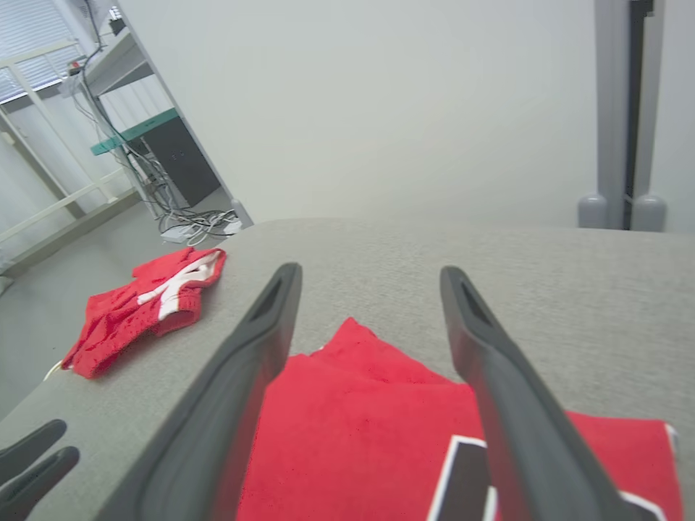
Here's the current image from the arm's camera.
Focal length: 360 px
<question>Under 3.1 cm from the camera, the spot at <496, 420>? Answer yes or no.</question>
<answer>no</answer>
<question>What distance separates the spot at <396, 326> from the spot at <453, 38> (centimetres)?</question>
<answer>approximately 45.5 cm</answer>
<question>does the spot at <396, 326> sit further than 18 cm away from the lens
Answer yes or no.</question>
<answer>yes</answer>
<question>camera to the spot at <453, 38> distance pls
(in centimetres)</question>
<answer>approximately 50.1 cm</answer>
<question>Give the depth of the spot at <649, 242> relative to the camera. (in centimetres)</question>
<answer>approximately 27.2 cm</answer>
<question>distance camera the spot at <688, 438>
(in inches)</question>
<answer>approximately 5.7 in</answer>
